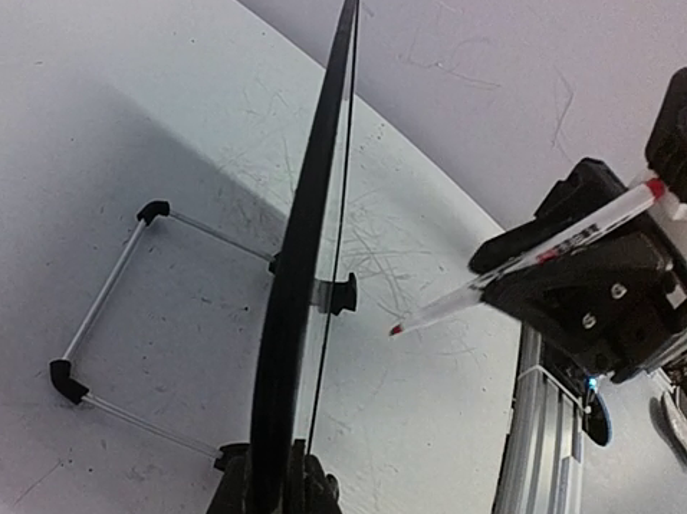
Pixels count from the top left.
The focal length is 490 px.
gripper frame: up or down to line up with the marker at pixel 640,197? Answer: up
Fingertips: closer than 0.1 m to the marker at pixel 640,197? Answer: nope
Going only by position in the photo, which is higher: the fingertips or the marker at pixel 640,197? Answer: the marker at pixel 640,197
